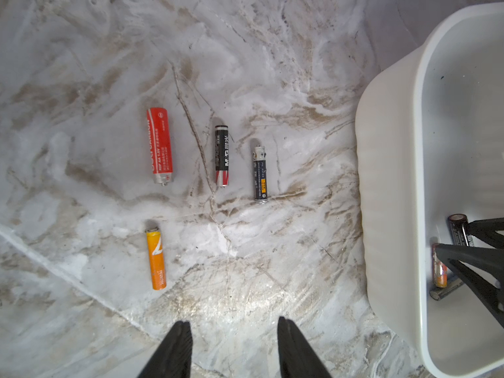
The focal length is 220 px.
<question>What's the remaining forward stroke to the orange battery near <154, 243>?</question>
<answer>71 millimetres</answer>
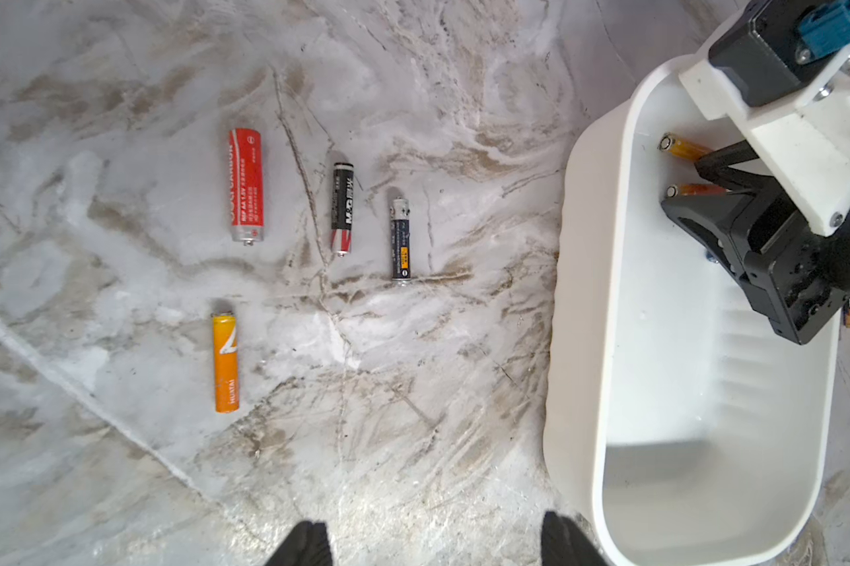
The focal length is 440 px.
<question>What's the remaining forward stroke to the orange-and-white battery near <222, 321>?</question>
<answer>115 millimetres</answer>
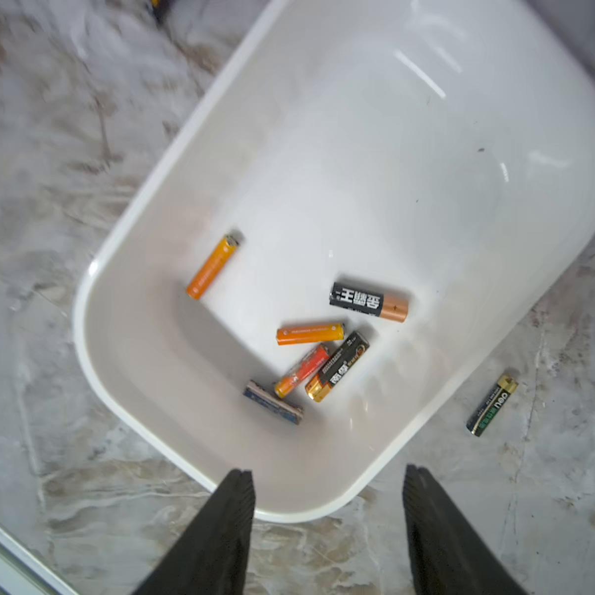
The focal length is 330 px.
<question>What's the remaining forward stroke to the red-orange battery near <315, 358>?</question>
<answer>114 millimetres</answer>
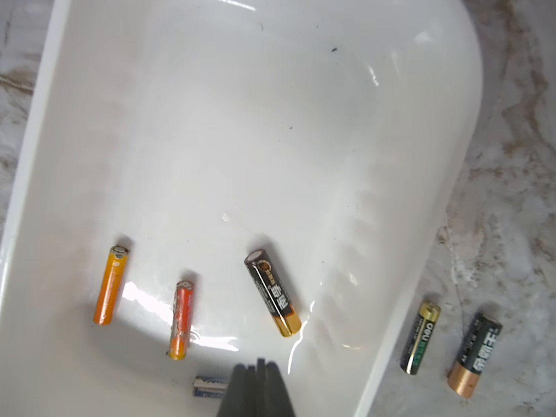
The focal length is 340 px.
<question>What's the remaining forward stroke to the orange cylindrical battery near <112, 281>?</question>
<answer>87 millimetres</answer>
